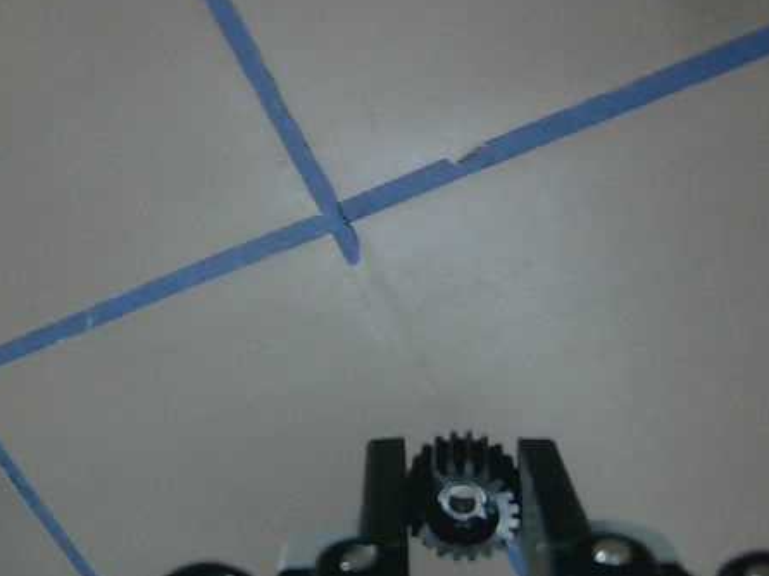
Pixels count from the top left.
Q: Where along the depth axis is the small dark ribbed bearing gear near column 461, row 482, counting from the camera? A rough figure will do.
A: Estimated at 6 inches.
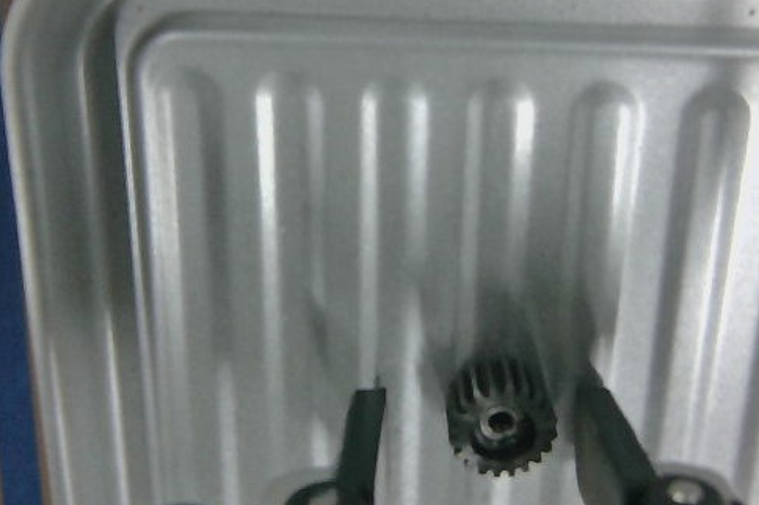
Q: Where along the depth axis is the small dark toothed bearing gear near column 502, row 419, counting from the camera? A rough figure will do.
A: Estimated at 6 inches.
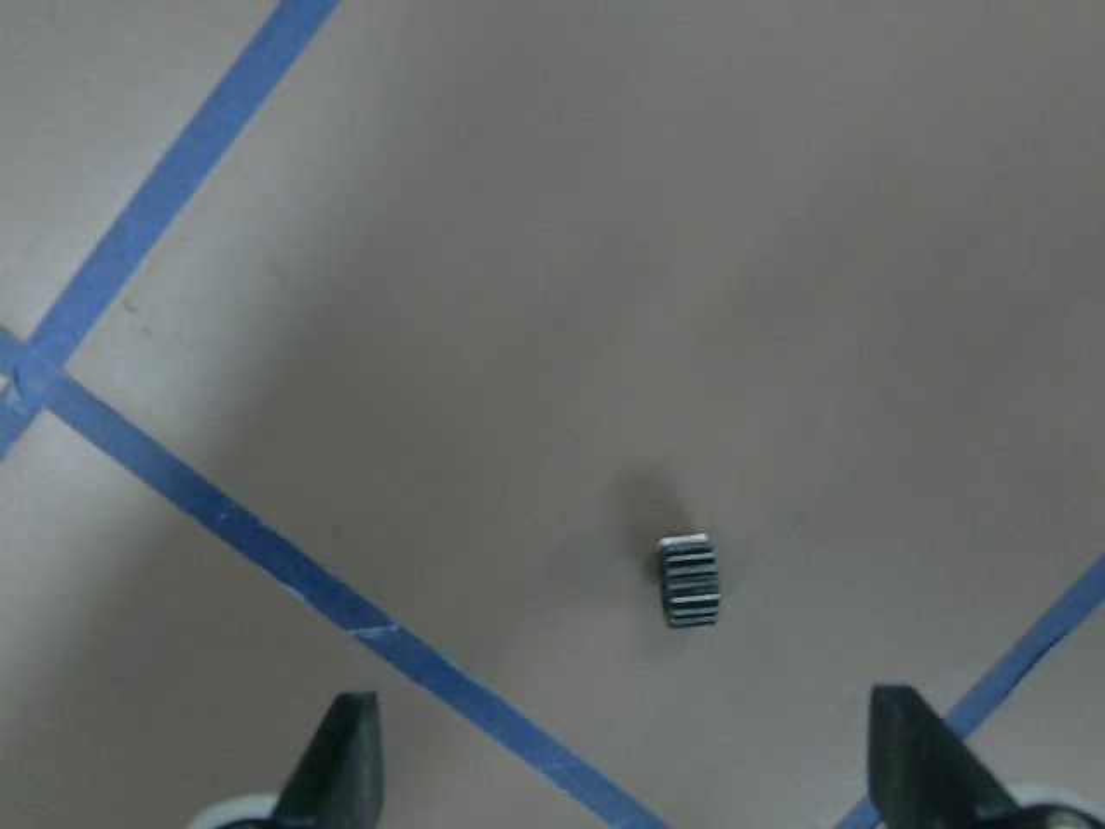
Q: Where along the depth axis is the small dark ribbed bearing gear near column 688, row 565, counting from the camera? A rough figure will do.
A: Estimated at 8 inches.
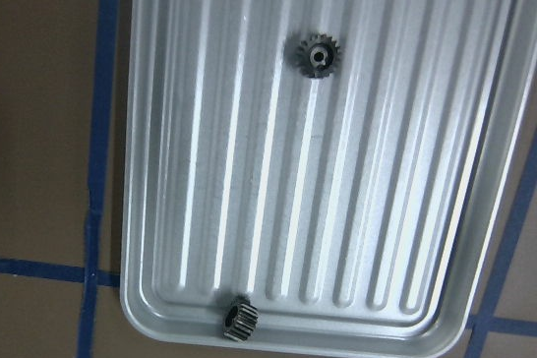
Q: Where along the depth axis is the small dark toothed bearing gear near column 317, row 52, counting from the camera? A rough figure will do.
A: Estimated at 9 inches.
